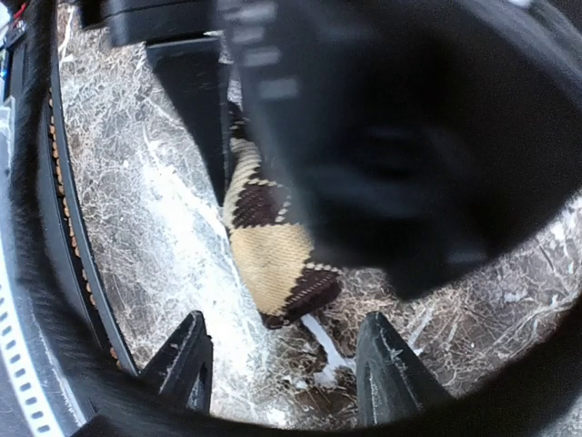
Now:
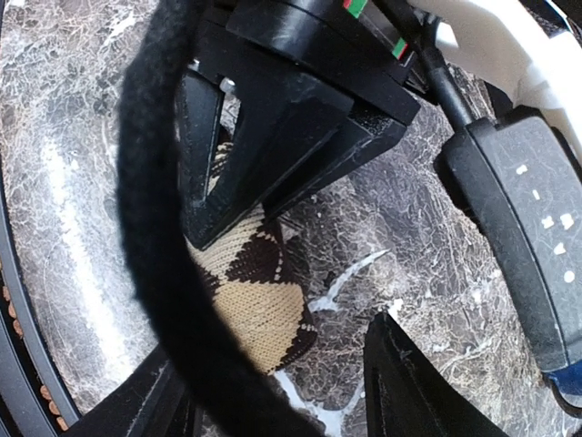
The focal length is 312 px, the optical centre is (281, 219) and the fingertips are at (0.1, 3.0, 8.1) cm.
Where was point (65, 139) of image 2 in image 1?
[117, 147]
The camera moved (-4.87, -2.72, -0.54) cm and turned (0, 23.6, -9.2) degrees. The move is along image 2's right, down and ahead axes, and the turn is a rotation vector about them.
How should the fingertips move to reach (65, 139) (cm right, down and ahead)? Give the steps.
Match in image 1: (117, 147)
Lens distortion: too large to triangulate
Depth by eye ≈ 12.6 cm
Right of the camera ≈ -10.7 cm
Down from the camera ≈ -4.0 cm
From the fingertips = (right, down, depth) − fingertips = (-10.7, -4.0, 12.6) − (0.1, 3.0, 8.1) = (-10.8, -7.0, 4.5) cm
Would closing now pinch that exact spot? no
